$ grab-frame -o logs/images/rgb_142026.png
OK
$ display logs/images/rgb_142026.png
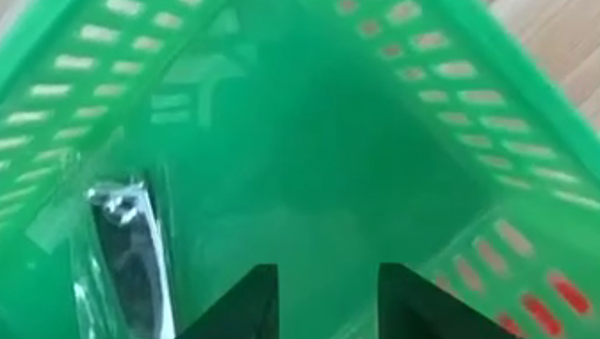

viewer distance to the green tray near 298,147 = 14.8 cm
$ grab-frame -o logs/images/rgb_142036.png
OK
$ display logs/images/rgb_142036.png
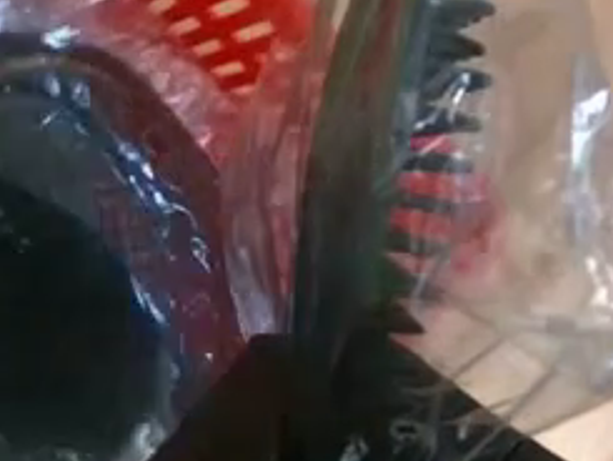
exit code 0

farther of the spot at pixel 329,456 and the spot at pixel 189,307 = the spot at pixel 189,307
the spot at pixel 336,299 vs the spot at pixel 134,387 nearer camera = the spot at pixel 336,299
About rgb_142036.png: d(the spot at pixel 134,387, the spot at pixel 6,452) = 2.3 cm
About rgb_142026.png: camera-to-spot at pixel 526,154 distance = 11.2 cm
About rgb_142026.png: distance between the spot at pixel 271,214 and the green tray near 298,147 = 2.0 cm
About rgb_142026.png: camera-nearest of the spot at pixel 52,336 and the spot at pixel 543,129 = the spot at pixel 543,129
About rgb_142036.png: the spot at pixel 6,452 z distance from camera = 12.8 cm
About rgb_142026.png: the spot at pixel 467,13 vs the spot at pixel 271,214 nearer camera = the spot at pixel 467,13
